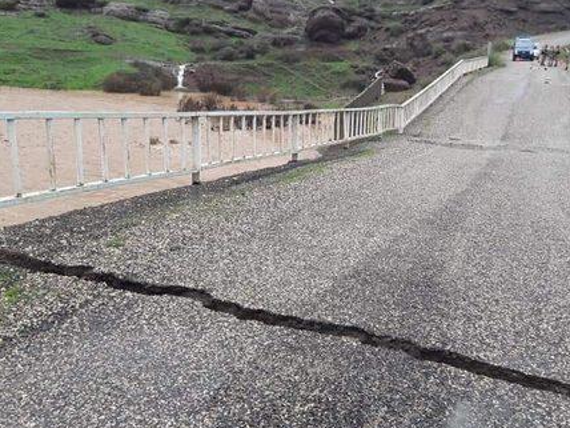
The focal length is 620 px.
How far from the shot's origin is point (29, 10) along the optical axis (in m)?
43.2

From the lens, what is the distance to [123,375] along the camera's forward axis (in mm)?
3547

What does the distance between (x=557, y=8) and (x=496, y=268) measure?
202 ft

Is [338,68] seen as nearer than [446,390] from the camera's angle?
No

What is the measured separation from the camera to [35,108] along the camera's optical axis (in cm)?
2276

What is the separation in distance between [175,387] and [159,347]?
478mm

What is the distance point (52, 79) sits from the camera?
3063 cm

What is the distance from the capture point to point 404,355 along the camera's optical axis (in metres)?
3.81

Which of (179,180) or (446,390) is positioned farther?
(179,180)

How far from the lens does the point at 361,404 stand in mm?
3283

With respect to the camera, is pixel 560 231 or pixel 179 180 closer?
pixel 560 231

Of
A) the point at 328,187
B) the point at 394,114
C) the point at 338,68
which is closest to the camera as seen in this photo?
the point at 328,187

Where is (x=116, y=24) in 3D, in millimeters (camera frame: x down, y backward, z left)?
(-12743, -42562, 11278)

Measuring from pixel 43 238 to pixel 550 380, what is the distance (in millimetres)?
4333

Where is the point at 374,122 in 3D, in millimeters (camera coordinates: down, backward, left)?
(-2607, -17443, -2554)

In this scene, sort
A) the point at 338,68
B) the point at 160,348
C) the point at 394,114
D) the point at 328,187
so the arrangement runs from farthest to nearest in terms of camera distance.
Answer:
the point at 338,68 > the point at 394,114 > the point at 328,187 > the point at 160,348

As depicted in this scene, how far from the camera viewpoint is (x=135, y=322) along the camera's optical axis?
165 inches

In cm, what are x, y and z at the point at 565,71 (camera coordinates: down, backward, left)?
(-847, -3552, -1666)

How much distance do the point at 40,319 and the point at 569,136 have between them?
17.3 metres

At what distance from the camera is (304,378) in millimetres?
3519

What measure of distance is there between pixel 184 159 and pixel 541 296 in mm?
5874

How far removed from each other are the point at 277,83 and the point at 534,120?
20.5 meters

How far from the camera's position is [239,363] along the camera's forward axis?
144 inches
